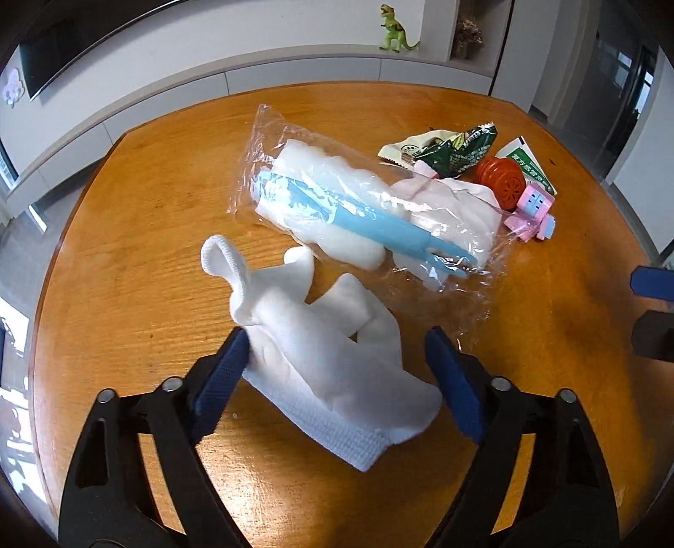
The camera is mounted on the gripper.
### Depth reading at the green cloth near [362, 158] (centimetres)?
I can't spot any green cloth.

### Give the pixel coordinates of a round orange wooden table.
[127, 236]

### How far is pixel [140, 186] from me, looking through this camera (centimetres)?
19.8 cm

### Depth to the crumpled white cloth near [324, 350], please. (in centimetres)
9.2 cm

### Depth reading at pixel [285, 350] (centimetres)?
9.6 cm

